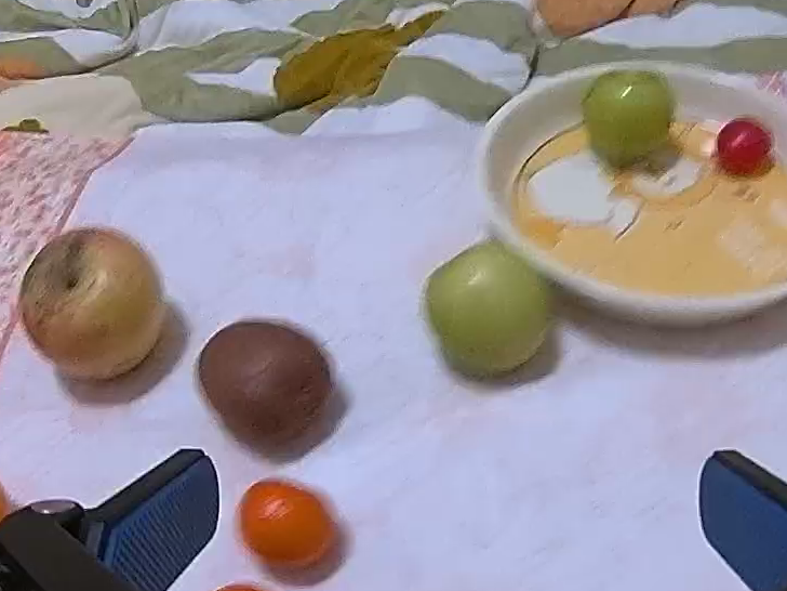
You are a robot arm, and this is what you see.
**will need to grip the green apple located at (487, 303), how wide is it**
approximately 5.2 centimeters

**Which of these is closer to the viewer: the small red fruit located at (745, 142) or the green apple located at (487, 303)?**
the green apple

